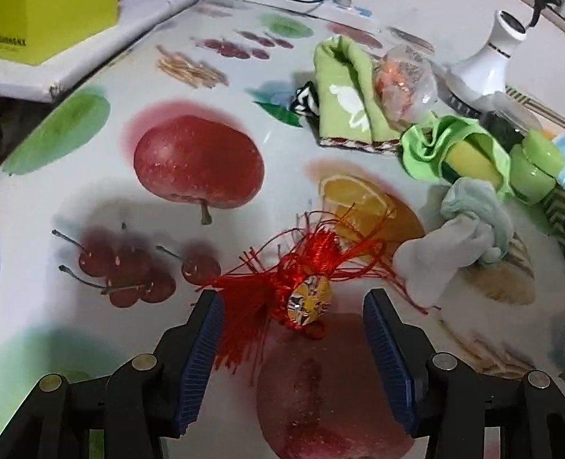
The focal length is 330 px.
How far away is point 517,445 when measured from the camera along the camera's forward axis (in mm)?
47

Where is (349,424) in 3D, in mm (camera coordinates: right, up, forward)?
(29, -87, 128)

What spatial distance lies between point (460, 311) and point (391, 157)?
5.31 inches

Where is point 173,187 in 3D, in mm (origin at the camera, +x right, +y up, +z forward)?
(-62, 23, 181)

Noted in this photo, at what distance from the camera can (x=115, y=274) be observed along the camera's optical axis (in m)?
0.141

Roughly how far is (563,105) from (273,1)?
760mm

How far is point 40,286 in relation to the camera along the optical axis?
123mm

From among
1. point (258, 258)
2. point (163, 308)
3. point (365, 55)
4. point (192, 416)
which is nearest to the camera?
point (192, 416)

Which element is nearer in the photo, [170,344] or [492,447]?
[170,344]

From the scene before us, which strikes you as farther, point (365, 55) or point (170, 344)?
point (365, 55)

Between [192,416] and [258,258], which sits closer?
[192,416]

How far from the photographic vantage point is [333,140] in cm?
23.4

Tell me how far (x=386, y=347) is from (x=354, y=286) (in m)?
0.090

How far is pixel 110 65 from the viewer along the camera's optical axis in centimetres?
24.0

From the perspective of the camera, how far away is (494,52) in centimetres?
28.7

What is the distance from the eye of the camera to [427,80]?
21.7 centimetres

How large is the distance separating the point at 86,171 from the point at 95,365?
0.108 m

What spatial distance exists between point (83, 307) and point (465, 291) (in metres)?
0.213

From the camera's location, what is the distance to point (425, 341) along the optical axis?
8.2 centimetres

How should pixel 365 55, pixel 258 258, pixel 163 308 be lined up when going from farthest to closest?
pixel 365 55 → pixel 258 258 → pixel 163 308

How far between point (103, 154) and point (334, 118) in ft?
0.528

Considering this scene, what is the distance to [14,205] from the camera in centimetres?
13.7

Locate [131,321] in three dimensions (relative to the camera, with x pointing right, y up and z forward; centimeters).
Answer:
(-6.6, -4.1, 13.2)
